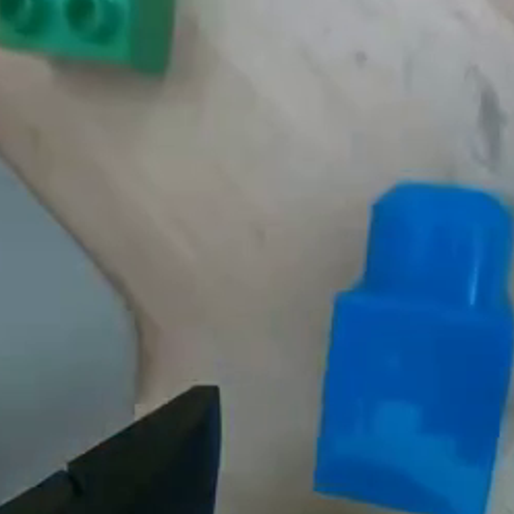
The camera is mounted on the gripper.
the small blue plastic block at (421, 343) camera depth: 11.4 centimetres
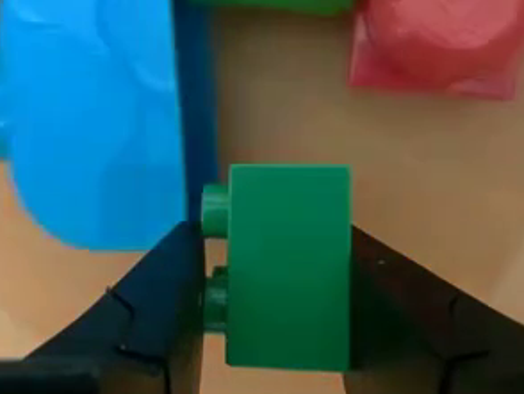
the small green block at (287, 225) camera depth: 9.0 centimetres
